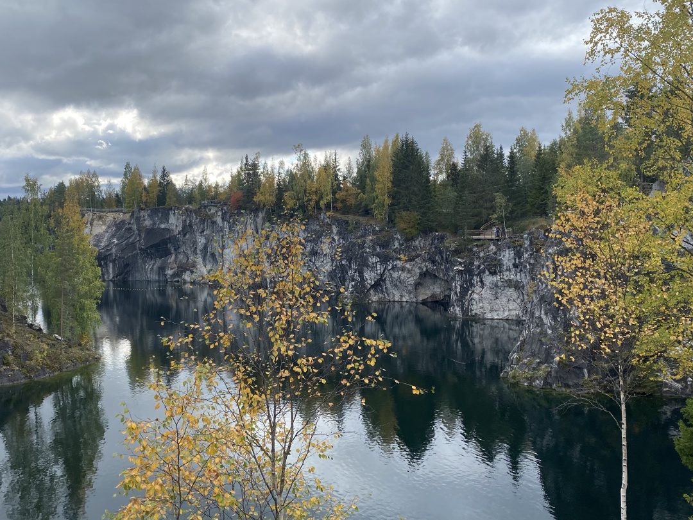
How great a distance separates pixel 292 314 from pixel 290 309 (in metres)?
0.16

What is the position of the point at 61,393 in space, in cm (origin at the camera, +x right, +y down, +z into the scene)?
(-2563, 1205, 4282)

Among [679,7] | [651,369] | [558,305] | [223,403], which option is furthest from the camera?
[558,305]

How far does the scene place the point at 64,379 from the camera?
4652 centimetres

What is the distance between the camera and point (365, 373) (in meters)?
45.0

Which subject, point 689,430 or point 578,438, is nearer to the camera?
point 689,430

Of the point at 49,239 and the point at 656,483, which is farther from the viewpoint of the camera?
the point at 49,239

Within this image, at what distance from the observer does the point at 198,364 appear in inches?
353

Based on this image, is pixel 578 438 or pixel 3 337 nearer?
pixel 578 438

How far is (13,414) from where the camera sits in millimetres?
37748

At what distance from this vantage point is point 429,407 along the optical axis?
42429 mm

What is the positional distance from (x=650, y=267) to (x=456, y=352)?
2002 inches

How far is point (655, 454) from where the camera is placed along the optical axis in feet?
106

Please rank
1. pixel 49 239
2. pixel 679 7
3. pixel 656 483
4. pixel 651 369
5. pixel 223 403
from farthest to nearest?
pixel 49 239, pixel 656 483, pixel 651 369, pixel 679 7, pixel 223 403

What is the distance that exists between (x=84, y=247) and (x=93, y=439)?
132 feet

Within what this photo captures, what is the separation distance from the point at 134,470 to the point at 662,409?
43.0m

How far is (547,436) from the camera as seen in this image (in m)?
36.6

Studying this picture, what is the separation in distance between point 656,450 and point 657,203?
27.4m

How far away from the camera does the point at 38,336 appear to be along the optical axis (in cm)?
5317

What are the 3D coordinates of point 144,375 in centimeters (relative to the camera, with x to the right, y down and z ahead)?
(-2019, 1157, 4814)

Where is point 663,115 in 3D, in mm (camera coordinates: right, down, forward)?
(8257, -3789, 13716)

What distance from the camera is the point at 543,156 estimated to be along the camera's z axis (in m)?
80.6

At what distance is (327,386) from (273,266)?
37.7 m
